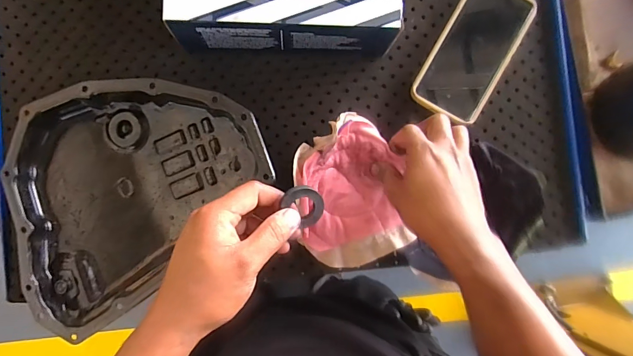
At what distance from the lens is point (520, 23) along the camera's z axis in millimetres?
443

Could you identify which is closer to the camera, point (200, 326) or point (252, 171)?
point (200, 326)

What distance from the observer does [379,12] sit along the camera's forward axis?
371 mm

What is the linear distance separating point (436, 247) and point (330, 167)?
14.8cm

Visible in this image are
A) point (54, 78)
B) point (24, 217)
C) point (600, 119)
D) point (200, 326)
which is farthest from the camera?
point (600, 119)

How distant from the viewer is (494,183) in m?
0.435

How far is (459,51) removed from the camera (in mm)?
444

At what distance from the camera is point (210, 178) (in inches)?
16.31

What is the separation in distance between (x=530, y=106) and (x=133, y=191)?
0.481 meters

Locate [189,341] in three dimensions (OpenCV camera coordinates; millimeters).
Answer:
(-90, 116, 254)

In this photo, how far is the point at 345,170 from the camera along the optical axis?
427 millimetres

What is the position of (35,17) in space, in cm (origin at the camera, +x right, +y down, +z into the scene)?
(-33.4, -19.0, 43.1)

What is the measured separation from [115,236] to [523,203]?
46.5cm

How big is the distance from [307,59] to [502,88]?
0.234 m

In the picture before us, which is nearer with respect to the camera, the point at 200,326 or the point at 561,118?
the point at 200,326

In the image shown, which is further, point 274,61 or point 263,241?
point 274,61

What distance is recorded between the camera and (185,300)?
9.89 inches

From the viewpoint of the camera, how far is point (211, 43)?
0.410m

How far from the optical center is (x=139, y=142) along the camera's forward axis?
42.2 cm

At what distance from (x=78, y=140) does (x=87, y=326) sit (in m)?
0.214

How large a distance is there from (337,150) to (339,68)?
0.334 feet

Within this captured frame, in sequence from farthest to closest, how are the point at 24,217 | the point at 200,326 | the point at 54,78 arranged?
the point at 54,78 > the point at 24,217 > the point at 200,326

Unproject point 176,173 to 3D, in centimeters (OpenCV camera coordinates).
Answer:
(-16.1, -0.4, 41.7)
